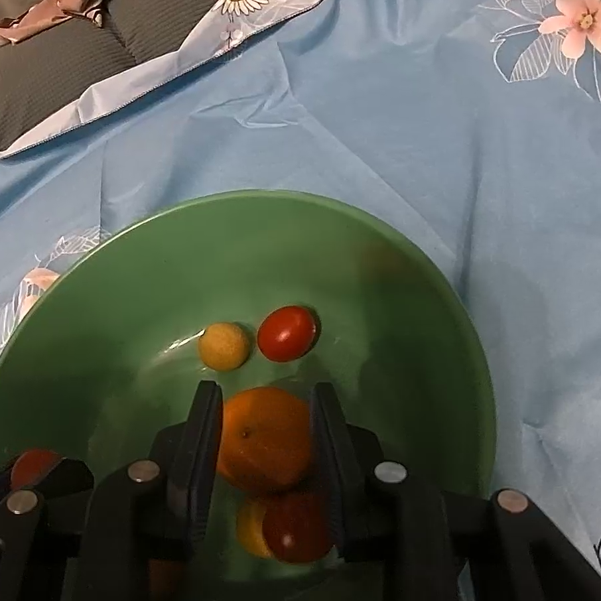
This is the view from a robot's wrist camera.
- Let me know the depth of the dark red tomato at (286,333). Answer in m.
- roughly 0.198m
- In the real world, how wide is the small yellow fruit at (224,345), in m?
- roughly 0.028m
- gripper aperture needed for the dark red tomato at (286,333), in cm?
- roughly 2.9cm
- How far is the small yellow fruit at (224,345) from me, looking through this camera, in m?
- roughly 0.205m
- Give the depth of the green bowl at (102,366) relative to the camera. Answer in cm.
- roughly 21.2cm
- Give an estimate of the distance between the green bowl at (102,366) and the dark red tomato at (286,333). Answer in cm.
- roughly 10.5cm
